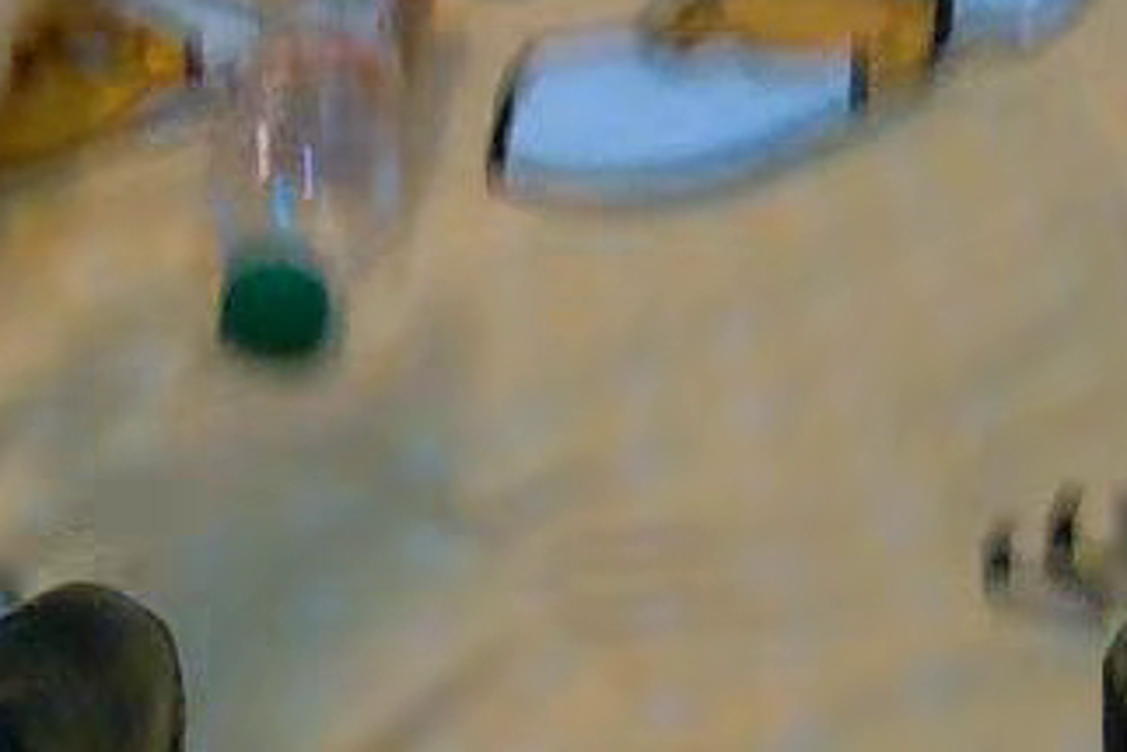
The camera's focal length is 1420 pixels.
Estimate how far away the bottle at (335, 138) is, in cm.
40.6
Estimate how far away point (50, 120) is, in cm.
45.2
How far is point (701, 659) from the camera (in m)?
0.298
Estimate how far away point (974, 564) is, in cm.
30.4
